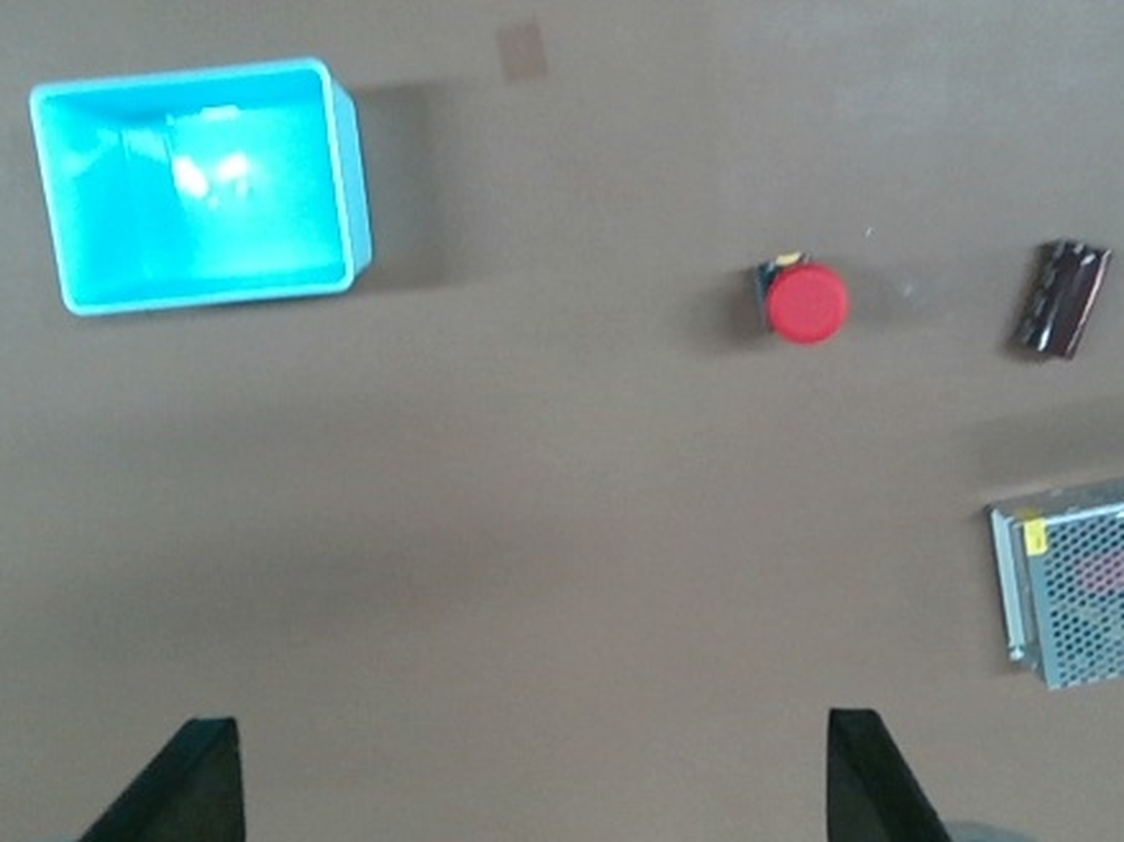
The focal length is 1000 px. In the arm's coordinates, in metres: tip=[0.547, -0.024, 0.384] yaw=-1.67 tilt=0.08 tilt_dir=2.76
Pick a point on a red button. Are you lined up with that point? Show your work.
Red button: pixel (805, 303)
Going straight down, the gripper lands at: (600, 353)
Offset right in the picture ≈ 0.100 m
Offset up in the picture ≈ 0.035 m
Picture right, in the arm's axes = (cos(yaw), sin(yaw)) = (cos(-1.67), sin(-1.67)) = (-0.099, -0.995)
Picture up, in the arm's axes = (-sin(yaw), cos(yaw)) = (0.995, -0.099)
Move = offset right × picture right + offset up × picture up = 0.100 × (-0.099, -0.995) + 0.035 × (0.995, -0.099) = (0.025, -0.103) m
Goal = tip + move = (0.547, -0.024) + (0.025, -0.103) = (0.572, -0.127) m
Distance to move = √(0.025² + (-0.103)²) = 0.106 m
Lined up (within 0.02 m)? 0.106 ≥ 0.02, so no
